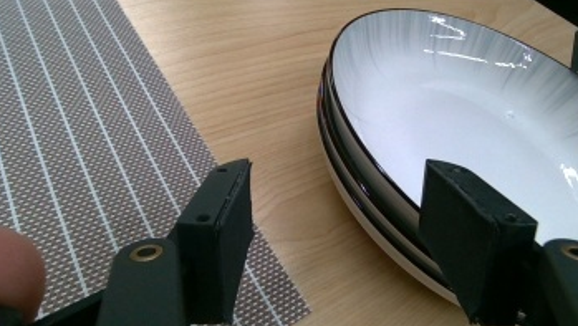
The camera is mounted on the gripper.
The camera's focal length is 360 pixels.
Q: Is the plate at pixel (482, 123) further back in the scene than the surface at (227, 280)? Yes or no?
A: Yes
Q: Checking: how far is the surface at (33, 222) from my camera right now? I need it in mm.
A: ~132 millimeters
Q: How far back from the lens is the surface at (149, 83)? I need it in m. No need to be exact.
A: ~0.19 meters
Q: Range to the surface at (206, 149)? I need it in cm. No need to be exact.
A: ~17 centimeters
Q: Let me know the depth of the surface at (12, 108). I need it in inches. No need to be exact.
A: ~6 inches
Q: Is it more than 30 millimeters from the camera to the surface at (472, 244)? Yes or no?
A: Yes
